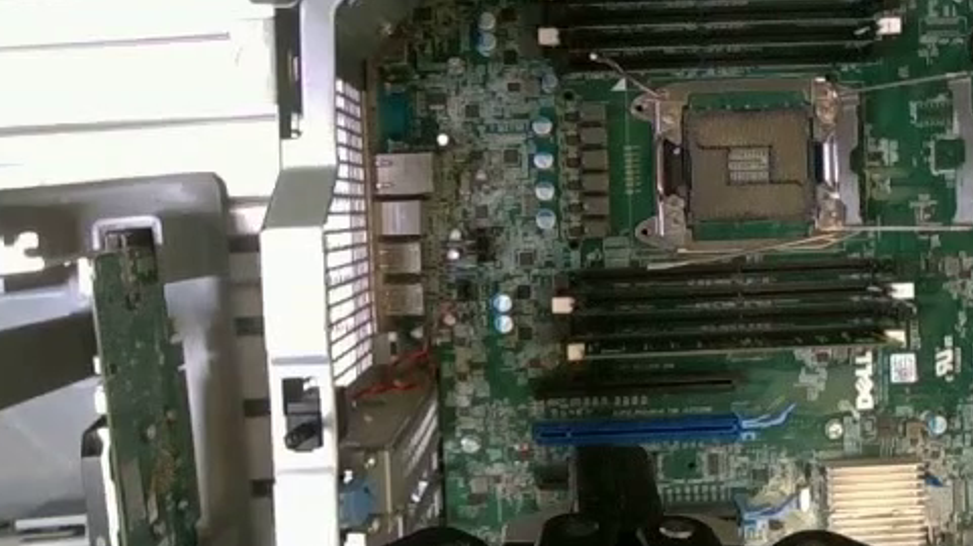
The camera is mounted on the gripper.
Is the CPU socket's width under 20 centimetres? Return a boolean.
true
Kindly provide the distance between the CPU socket near (749, 150) and the motherboard near (723, 219).
3.3 centimetres
